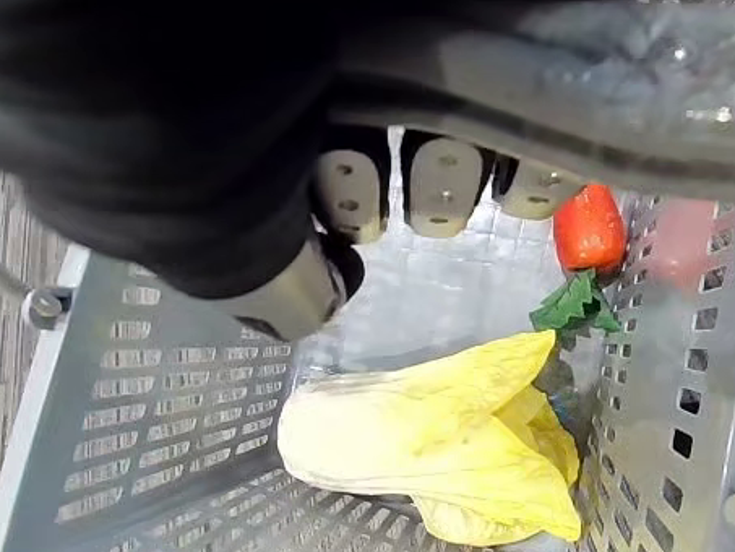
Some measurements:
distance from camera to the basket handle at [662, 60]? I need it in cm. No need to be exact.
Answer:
5
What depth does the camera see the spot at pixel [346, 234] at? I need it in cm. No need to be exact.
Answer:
11
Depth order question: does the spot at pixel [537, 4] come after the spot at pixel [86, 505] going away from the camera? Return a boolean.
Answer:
false
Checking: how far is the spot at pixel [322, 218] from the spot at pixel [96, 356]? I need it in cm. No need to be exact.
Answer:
20
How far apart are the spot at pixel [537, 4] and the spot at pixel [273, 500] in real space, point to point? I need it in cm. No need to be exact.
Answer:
33
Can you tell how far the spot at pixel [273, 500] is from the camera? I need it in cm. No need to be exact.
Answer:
33
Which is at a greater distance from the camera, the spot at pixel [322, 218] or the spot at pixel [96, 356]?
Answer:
spot at pixel [96, 356]
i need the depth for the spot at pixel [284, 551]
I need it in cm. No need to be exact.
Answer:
28
